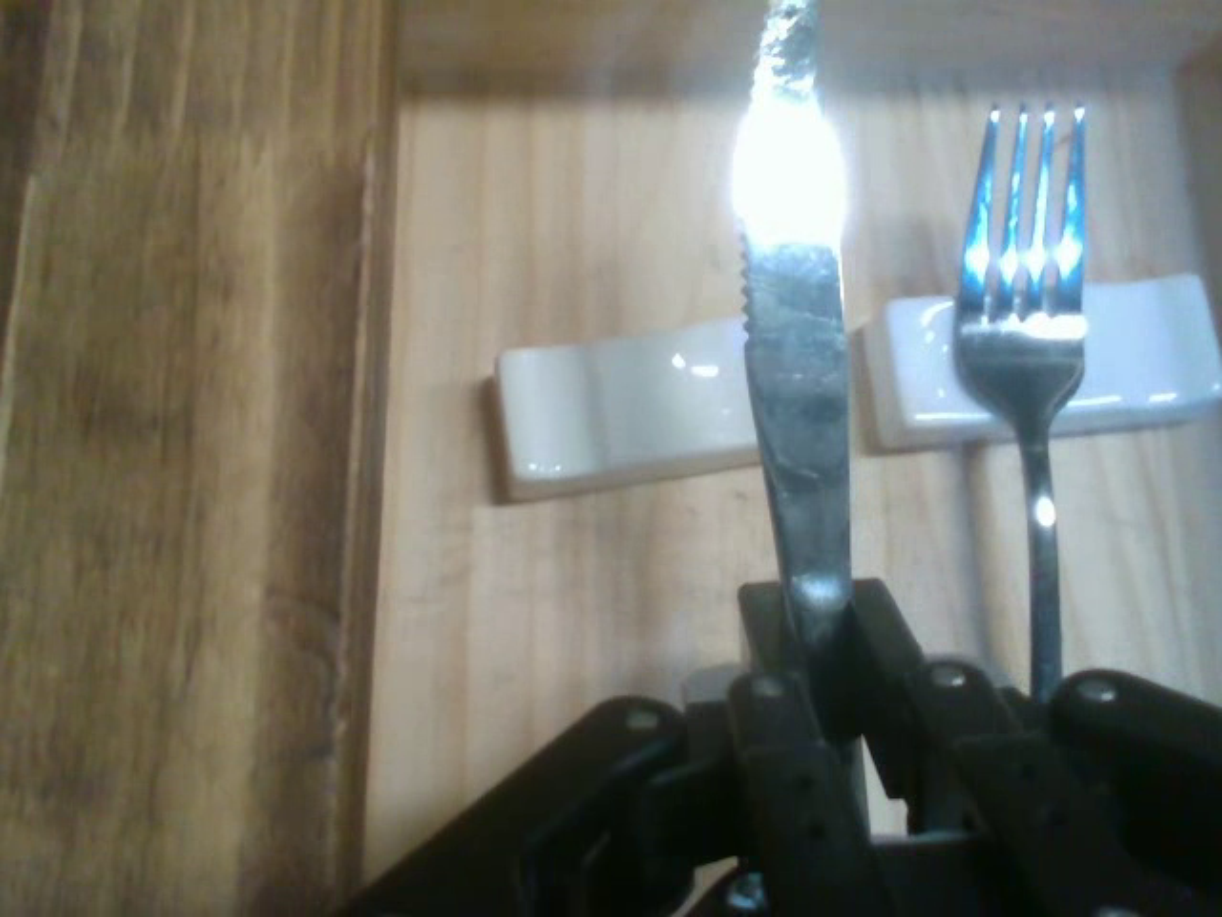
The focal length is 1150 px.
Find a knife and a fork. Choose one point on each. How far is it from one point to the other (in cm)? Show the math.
Knife: pixel (766, 209), depth ≈ 16.5 cm
Fork: pixel (1020, 325), depth ≈ 25.6 cm
Offset in the image plane ≈ 6.8 cm
Depth offset = 25.6 − 16.5 = 9.1 cm
Total distance = √(offset in the image plane² + depth offset²) = √(6.8² + 9.1²) = 11.4 cm
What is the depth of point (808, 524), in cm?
16.9
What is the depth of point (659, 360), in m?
0.26
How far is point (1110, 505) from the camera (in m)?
0.27
